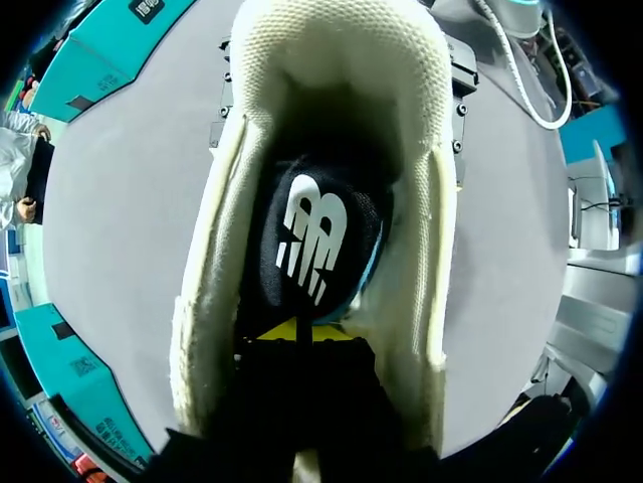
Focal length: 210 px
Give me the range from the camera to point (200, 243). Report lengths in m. 0.055 m, roughly.
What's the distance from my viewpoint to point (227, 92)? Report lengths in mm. Approximately 79 mm.
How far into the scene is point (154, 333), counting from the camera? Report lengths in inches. Close to 5.8 in.
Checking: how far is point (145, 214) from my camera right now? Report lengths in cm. Roughly 14.2 cm.
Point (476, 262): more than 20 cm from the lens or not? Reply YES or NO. NO.
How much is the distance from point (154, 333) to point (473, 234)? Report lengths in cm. The distance is about 29.2 cm.
